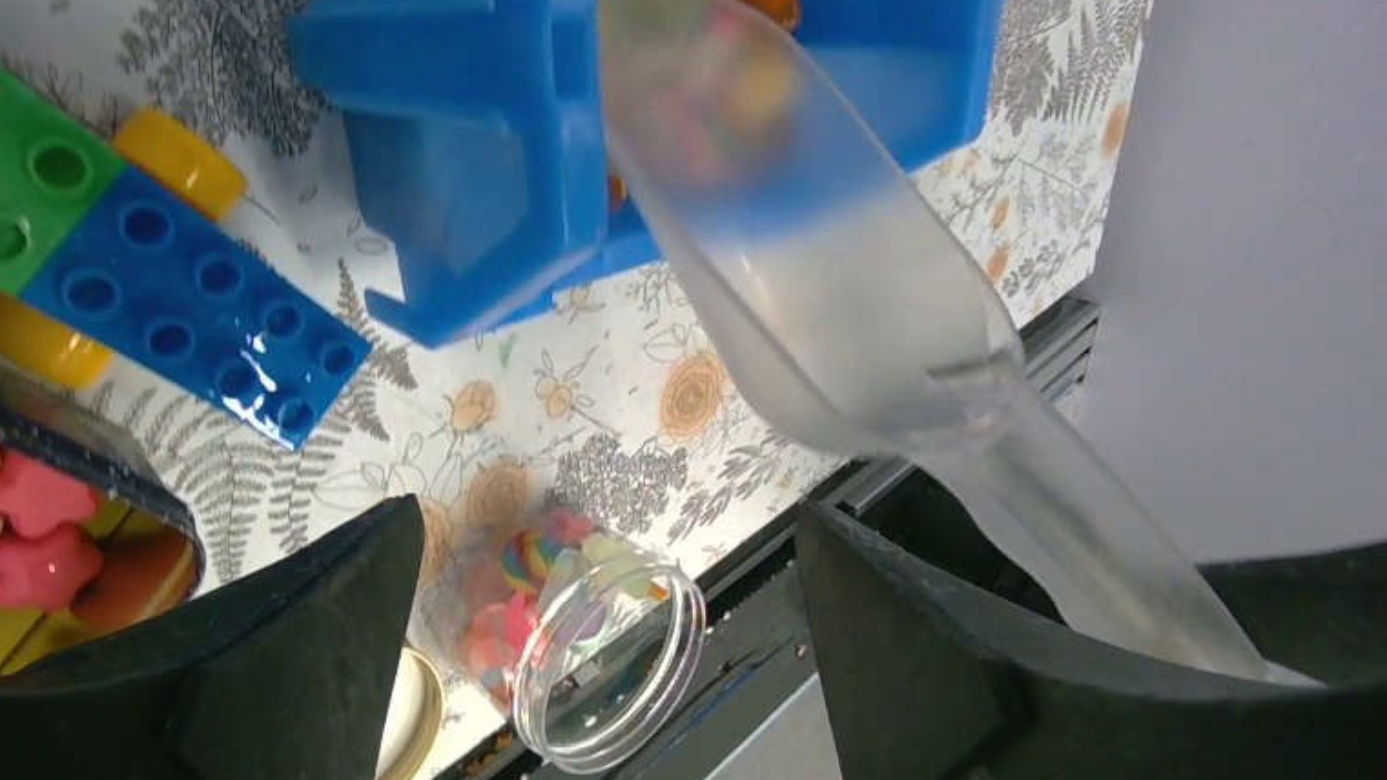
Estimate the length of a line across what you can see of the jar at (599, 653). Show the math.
Actual size ≈ 10.1 cm
Edge pixels: (486, 540), (665, 719)
Apparent size = √((665 − 486)² + (719 − 540)²) = 253 px
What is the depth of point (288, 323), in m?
0.173
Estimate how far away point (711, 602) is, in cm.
44.4
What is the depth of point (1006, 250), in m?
0.530
